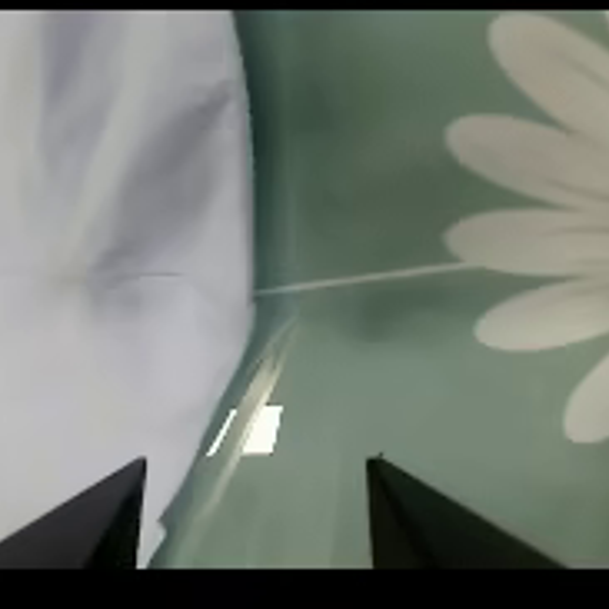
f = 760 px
Work out how far the spot at pixel (570,51) is from the camera's viewpoint. In m, please. Tell me briefly.
Answer:
Estimated at 0.147 m.
Give the depth of the spot at pixel (371,168) relative to the camera. In m, please. Tell me briefly.
Answer:
0.172 m from the camera.
What's the range from the camera to the spot at pixel (424,111)? In m, please. Tell me briefly.
Answer:
Around 0.162 m.
What is the distance between the camera and the spot at pixel (507,487)? In m, please. Tell me briefly.
Answer:
Somewhere near 0.200 m.
Let me check the distance from the spot at pixel (507,487) to the spot at pixel (570,51). In m, please. Tell me briefly.
Answer:
Roughly 0.108 m in a straight line.
From the camera, how far is the spot at pixel (534,131)? In m, please. Tell me briefly.
Answer:
It's 0.156 m away.
What's the camera depth reading for the spot at pixel (347,244)? In m, please. Tell me briefly.
Answer:
Looks like 0.183 m.
